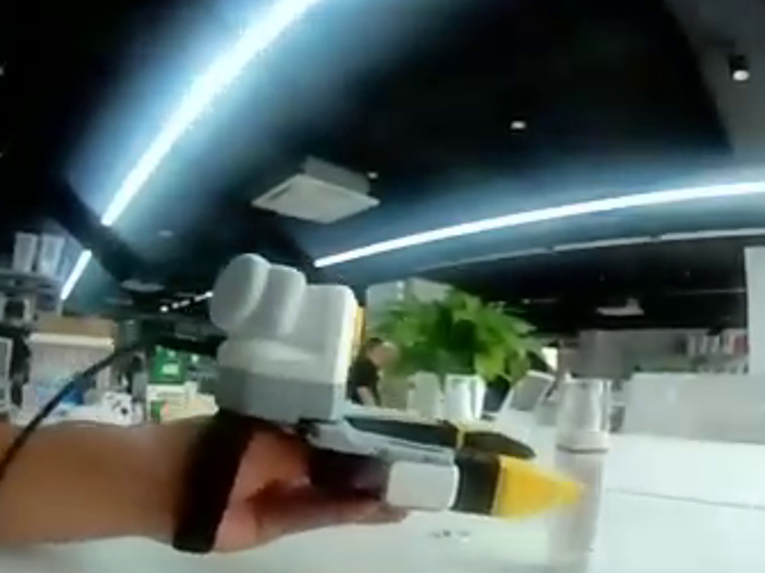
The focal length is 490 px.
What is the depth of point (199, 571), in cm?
24.0
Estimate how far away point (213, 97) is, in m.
2.750
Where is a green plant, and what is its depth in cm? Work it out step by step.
Pixel: (453, 341)
Edge pixels: (378, 327), (539, 343)
Apparent size = √((539 − 378)² + (343 − 327)²) = 162 px
True size ≈ 35.7 cm
Distance = focal length × true size ÷ apparent size = 490 × 35.7 ÷ 162 = 108.0 cm
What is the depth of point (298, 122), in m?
3.129
